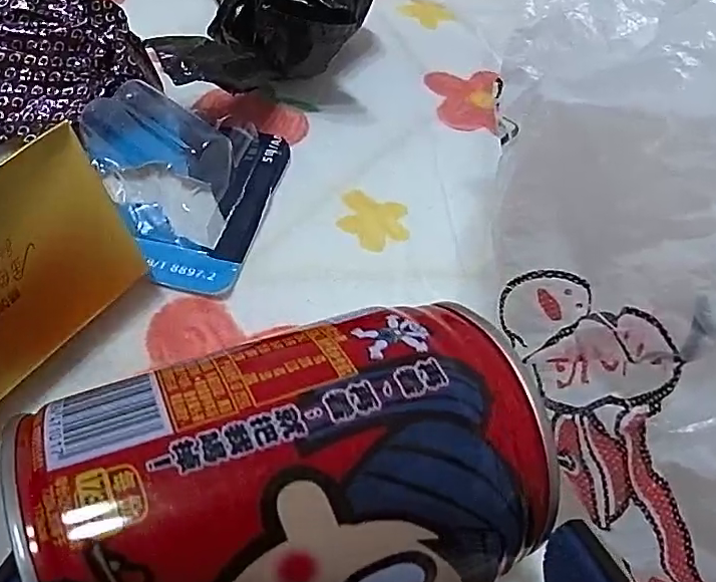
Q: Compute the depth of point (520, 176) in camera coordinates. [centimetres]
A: It's about 12.3 centimetres away.
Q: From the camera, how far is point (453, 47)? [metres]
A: The camera is 0.297 metres from point (453, 47).
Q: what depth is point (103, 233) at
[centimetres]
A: About 16.0 centimetres.
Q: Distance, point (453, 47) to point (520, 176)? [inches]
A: approx 7.9 inches
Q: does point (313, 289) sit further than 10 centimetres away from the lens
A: yes
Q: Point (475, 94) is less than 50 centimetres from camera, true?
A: yes
